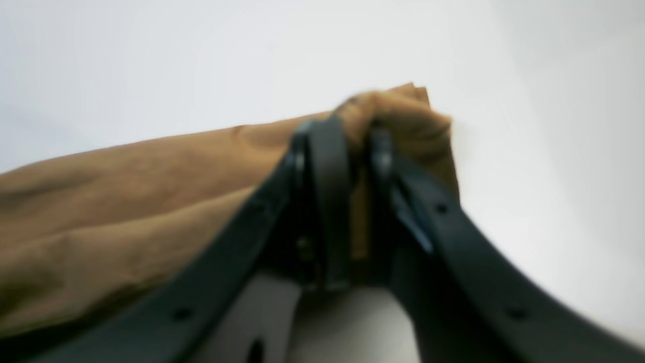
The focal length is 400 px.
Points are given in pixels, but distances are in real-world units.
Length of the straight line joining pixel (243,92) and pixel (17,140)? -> 0.204 m
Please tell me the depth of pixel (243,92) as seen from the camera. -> 0.344 m
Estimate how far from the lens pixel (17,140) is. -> 0.367 m
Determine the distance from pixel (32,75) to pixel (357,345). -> 0.420 m
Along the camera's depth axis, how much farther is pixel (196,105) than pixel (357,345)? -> 0.135 m
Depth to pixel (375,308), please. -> 0.221 m
